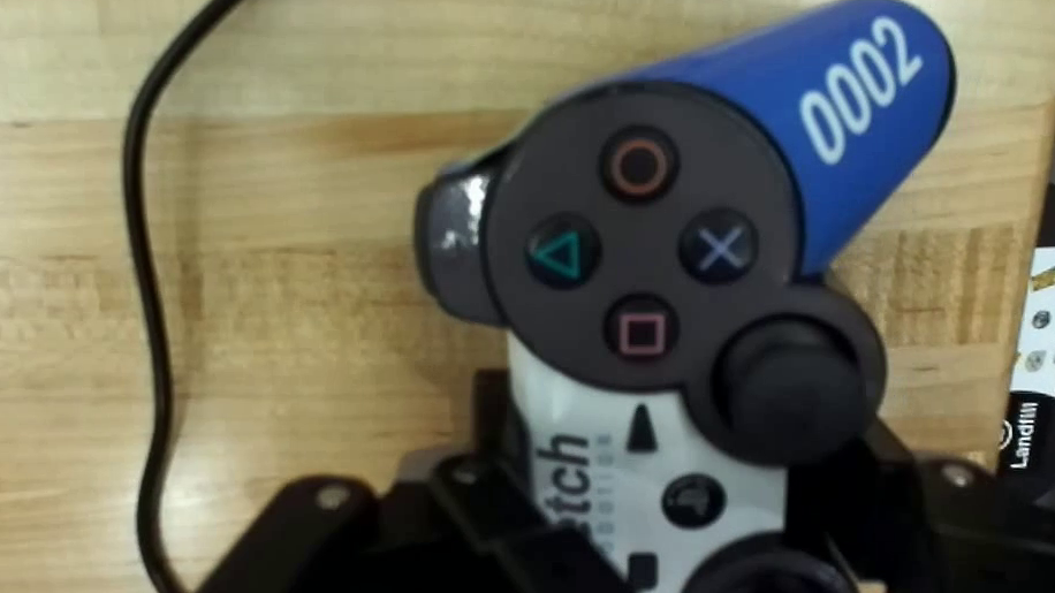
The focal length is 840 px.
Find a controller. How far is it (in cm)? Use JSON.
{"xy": [631, 240], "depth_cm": 12.6}
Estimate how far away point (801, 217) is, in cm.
12.5
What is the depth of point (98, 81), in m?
0.163
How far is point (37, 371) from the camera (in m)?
0.181
